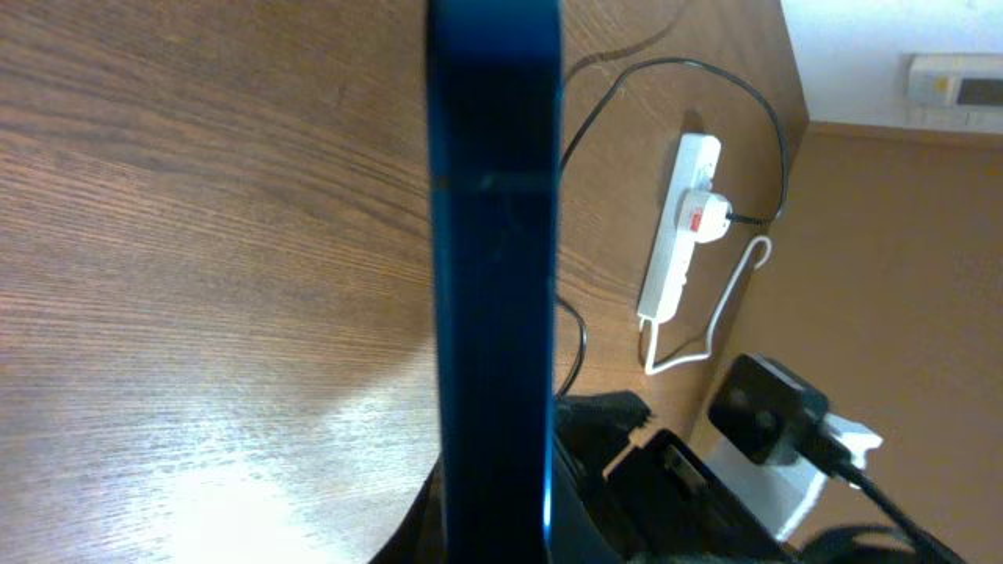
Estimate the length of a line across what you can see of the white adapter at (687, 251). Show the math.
Physical size ≈ 20.3 cm
Edges: (670, 319), (715, 140)
Size in pixels = √((715 - 670)² + (319 - 140)²) = 185 px
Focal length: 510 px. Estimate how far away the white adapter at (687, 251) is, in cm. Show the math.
Depth = focal length × physical size / size in pixels = 510 × 20.3 / 185 = 56.0 cm
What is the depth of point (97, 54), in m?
0.17
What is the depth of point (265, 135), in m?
0.22
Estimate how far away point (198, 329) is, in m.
0.23
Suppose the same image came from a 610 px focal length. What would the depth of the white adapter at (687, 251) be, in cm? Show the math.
Depth = focal length × physical size / size in pixels = 610 × 20.3 / 185 = 66.9 cm
